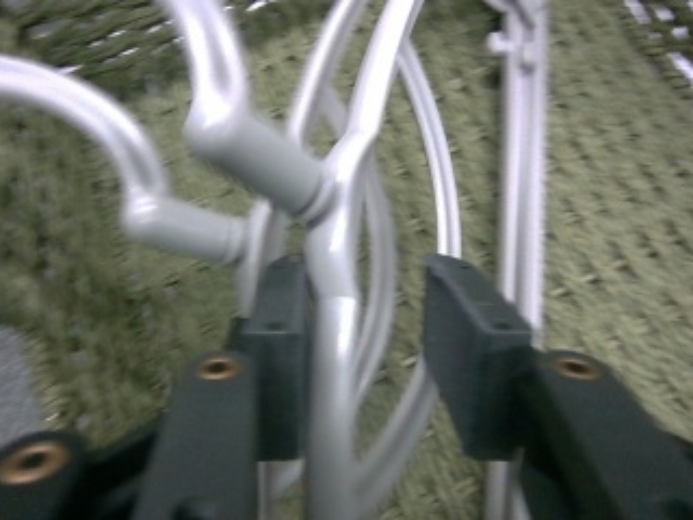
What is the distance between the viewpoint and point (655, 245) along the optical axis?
18.3 cm

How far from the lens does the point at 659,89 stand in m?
0.204

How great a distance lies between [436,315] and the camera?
97mm

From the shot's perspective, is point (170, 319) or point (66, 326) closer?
point (66, 326)

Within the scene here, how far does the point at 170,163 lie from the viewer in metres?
0.210

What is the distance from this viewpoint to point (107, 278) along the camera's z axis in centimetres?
17.5

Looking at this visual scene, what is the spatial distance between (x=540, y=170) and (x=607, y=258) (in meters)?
0.043

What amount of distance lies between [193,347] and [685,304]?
186 millimetres

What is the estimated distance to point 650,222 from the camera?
0.611 feet

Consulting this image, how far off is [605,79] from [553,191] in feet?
0.198

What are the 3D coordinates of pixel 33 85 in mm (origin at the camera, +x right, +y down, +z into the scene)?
(-72, -40, 105)

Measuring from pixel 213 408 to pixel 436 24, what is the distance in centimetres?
21.6

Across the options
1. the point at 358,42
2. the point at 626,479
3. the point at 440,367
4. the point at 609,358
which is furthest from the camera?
the point at 358,42

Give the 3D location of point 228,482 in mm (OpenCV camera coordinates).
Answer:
(-12, 23, 49)

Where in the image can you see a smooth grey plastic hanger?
(336, 217)

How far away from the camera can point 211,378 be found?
0.066 metres

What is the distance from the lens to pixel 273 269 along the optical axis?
0.096m

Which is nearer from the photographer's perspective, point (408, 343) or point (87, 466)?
point (87, 466)
